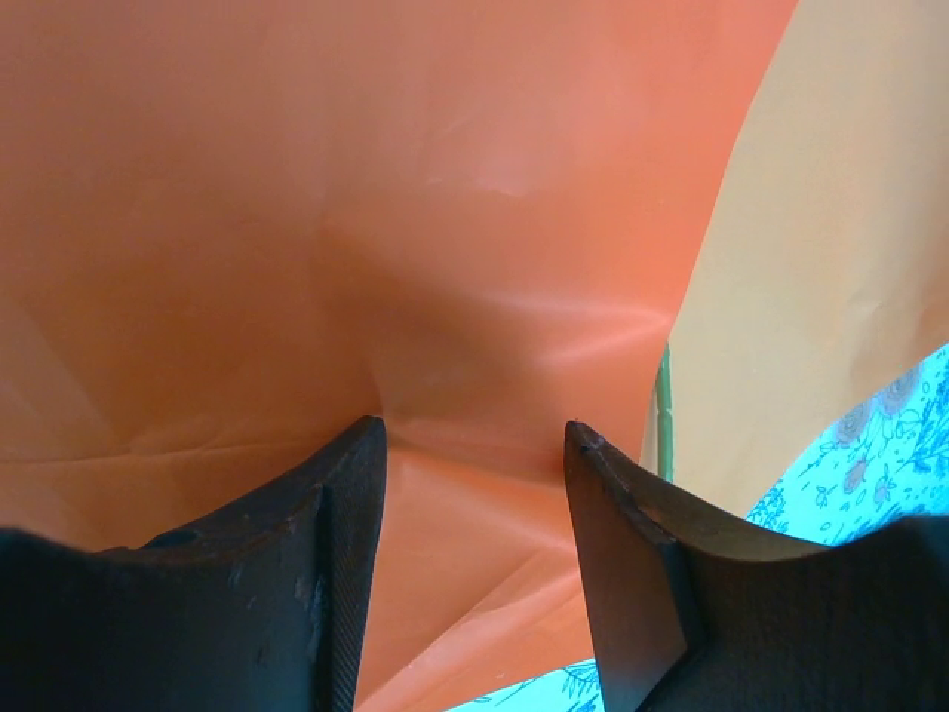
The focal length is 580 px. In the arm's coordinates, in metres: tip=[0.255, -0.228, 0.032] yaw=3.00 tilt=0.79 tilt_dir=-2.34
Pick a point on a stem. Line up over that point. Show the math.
Stem: pixel (665, 423)
Where the gripper would land: (442, 410)
Gap right in the picture ≈ 0.095 m
Gap up in the picture ≈ -0.024 m
Picture right, in the arm's axes = (cos(yaw), sin(yaw)) = (cos(3.00), sin(3.00)) = (-0.990, 0.141)
Picture up, in the arm's axes = (-sin(yaw), cos(yaw)) = (-0.141, -0.990)
Move = gap right × picture right + gap up × picture up = 0.095 × (-0.990, 0.141) + (-0.024) × (-0.141, -0.990) = (-0.091, 0.037) m
New position = tip + move = (0.255, -0.228) + (-0.091, 0.037) = (0.164, -0.191) m
Length of the move = √((-0.091)² + 0.037²) = 0.098 m
Lined up to begin with (within 0.02 m)? 0.098 ≥ 0.02, so no
